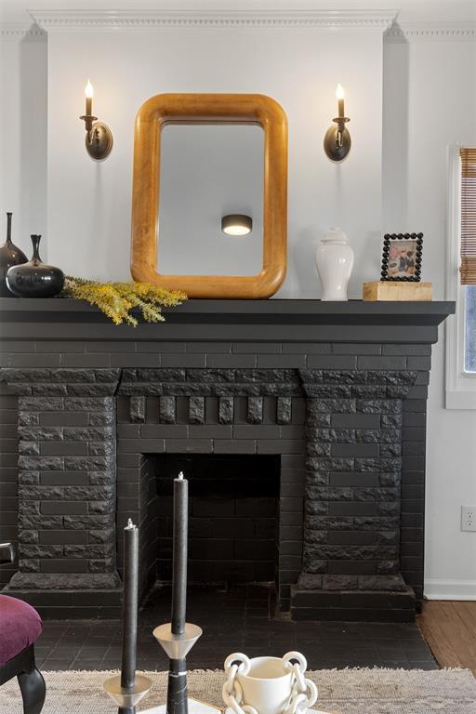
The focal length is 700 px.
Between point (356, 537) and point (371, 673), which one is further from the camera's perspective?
point (356, 537)

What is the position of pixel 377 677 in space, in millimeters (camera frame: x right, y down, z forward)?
(474, 1084, 2355)

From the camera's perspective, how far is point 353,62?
3012 millimetres

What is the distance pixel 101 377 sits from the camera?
2.87 m

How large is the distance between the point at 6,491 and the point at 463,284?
221 centimetres

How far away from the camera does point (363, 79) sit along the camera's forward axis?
3014 mm

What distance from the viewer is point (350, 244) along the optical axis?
301 cm

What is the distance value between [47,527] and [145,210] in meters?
1.38

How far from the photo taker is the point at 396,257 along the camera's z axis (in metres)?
2.89

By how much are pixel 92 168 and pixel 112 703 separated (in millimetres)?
2104

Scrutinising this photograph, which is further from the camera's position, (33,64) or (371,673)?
(33,64)

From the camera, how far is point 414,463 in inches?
118

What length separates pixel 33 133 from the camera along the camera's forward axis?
10.4 feet

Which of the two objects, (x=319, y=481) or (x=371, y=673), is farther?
(x=319, y=481)

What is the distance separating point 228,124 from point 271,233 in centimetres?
52

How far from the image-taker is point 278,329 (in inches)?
111

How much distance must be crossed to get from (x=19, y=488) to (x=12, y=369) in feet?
1.64

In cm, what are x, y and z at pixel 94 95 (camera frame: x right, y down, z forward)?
(-63, -114, 304)

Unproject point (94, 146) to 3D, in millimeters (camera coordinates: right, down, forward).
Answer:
(-618, -905, 2992)

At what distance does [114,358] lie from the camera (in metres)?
2.87

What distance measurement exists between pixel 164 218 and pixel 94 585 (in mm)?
1556
